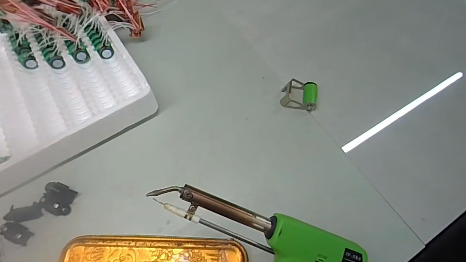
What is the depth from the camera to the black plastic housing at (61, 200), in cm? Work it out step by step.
Edges: (40, 198), (70, 211)
Physical span parallel to the image plane: about 3.8 cm
Span in the image = sqrt((70 - 40)^2 + (211 - 198)^2) = 33 px
Focal length: about 280 px
Distance from the camera = focal length * physical span / span in the image = 280 * 3.8 / 33 = 32.2 cm
